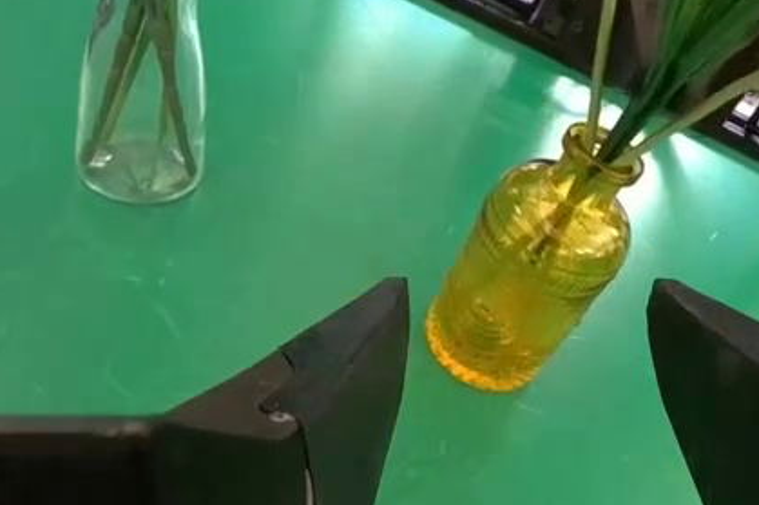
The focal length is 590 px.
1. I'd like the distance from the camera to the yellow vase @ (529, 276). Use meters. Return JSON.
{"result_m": 0.224}
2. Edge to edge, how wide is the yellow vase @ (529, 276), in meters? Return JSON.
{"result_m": 0.056}
